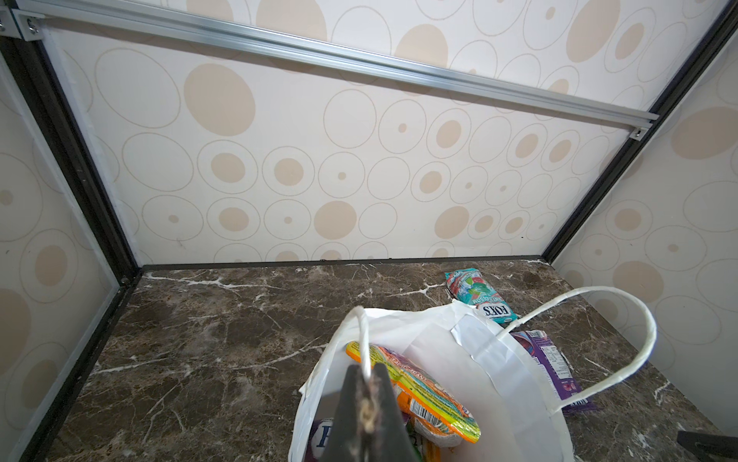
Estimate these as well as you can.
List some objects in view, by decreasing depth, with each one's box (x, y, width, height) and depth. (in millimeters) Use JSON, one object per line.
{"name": "teal candy bag", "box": [445, 268, 73, 56], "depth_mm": 626}
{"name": "purple snack package", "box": [511, 330, 86, 85], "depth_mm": 539}
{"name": "white paper bag", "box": [288, 287, 368, 175], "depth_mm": 240}

